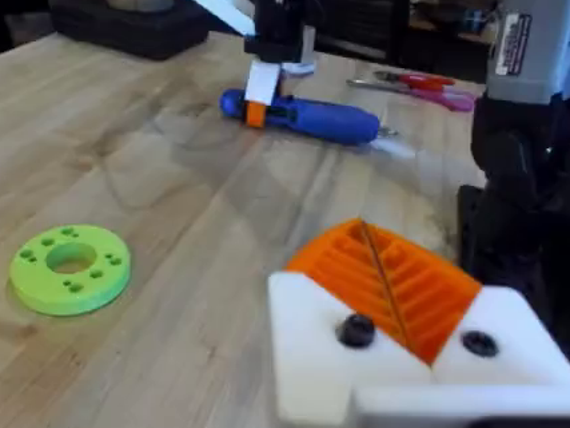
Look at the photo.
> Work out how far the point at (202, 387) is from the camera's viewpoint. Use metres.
About 0.321 m.
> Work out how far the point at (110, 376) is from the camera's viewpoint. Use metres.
About 0.316 m.
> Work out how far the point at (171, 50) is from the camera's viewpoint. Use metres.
About 0.808 m.
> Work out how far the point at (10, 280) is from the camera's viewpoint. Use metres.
About 0.369 m.
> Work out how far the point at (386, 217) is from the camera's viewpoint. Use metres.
About 0.513 m.
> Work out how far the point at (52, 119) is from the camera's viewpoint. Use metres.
About 0.593 m.
